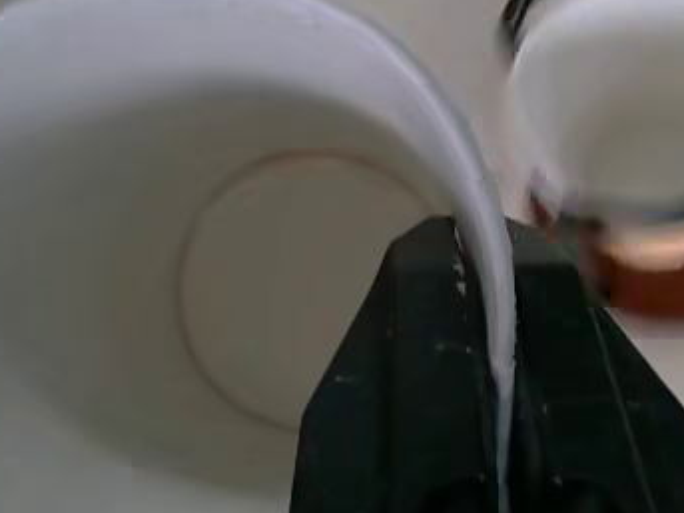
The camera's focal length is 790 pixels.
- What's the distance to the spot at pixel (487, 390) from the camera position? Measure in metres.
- approx. 0.064 m
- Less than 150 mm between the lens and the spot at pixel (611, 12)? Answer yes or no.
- no
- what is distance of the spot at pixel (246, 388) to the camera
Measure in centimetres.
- approx. 14.6 cm
